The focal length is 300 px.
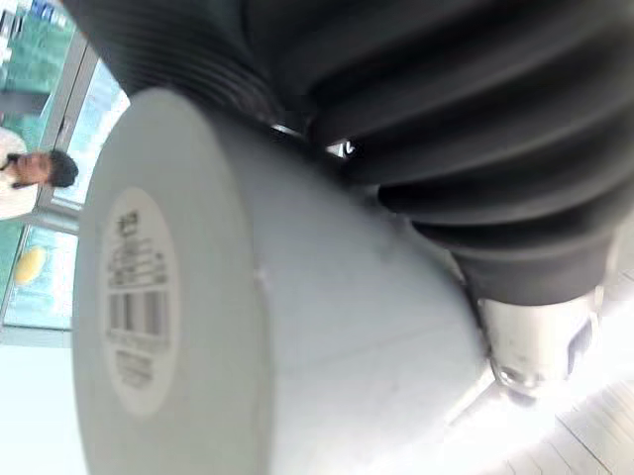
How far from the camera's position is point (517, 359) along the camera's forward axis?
0.279 ft

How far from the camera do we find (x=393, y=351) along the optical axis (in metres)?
0.065

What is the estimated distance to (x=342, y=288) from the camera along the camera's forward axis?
5.9 centimetres

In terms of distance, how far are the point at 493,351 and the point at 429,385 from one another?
0.029 metres

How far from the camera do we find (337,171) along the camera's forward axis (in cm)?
6.8

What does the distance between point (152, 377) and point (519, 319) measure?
0.295ft

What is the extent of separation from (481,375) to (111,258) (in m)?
0.108

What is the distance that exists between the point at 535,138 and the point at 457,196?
1.6 centimetres

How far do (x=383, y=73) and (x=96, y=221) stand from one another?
82 millimetres

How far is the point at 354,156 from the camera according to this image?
2.56 inches

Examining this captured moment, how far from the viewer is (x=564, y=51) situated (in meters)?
0.045

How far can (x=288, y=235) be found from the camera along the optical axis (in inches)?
2.14

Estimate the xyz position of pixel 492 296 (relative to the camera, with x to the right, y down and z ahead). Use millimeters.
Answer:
(42, 13, 76)

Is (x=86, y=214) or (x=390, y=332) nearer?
(x=390, y=332)

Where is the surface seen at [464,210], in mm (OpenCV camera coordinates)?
(28, -7, 61)

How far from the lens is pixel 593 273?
0.219ft

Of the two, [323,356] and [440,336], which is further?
[440,336]

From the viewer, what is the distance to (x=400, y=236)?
0.072 m

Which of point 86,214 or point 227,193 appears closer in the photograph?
point 227,193

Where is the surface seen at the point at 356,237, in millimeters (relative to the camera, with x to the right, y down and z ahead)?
(6, -2, 63)

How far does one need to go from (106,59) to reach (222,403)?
78mm
